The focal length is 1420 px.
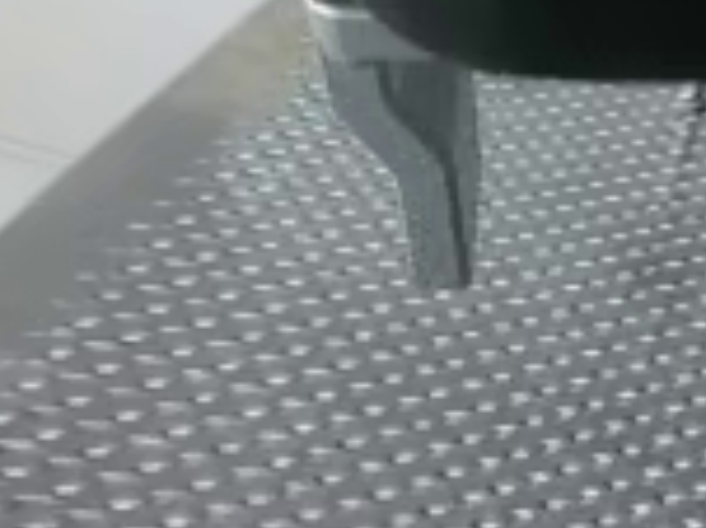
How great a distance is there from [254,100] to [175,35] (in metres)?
0.96

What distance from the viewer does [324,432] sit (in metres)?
0.56

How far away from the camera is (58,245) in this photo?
2.098 ft

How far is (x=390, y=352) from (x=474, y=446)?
0.06 metres

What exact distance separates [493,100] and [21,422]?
31.3 cm

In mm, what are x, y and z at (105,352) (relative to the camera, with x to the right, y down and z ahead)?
(-95, 34, 587)

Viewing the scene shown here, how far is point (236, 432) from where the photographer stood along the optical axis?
1.818 feet

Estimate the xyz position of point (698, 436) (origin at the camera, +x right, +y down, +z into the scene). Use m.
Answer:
(0.137, 0.070, 0.559)

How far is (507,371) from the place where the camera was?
23.08 inches

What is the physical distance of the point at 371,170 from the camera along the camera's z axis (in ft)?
2.29

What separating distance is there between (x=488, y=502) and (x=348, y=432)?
0.06 metres

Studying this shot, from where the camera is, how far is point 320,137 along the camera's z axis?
0.72 meters

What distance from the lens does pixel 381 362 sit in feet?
1.93

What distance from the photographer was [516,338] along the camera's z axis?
60.2 centimetres

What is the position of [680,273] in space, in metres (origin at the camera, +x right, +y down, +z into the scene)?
(0.149, 0.005, 0.642)

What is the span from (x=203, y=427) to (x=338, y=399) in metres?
0.05

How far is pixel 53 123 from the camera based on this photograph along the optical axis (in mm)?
1828
